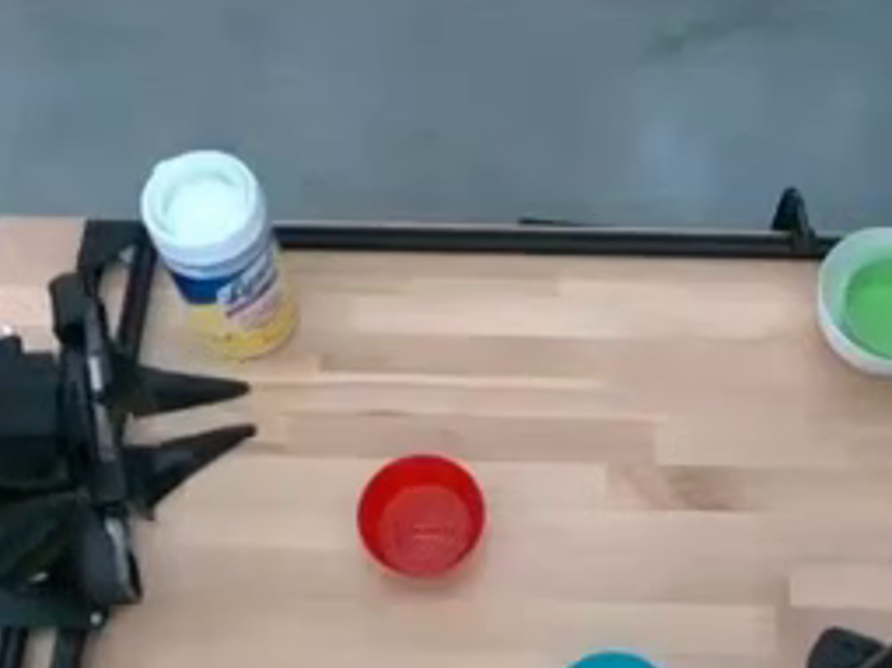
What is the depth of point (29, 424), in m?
0.528
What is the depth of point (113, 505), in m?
0.579
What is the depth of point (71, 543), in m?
0.566
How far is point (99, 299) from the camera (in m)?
0.640
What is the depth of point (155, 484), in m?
0.616
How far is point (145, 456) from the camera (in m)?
0.589
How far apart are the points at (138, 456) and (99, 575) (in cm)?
6.6
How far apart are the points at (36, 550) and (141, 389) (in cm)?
39.4
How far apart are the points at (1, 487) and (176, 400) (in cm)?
10.0
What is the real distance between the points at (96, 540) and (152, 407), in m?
0.096
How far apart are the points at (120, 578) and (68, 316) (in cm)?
14.7
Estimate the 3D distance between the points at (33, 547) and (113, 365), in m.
0.389
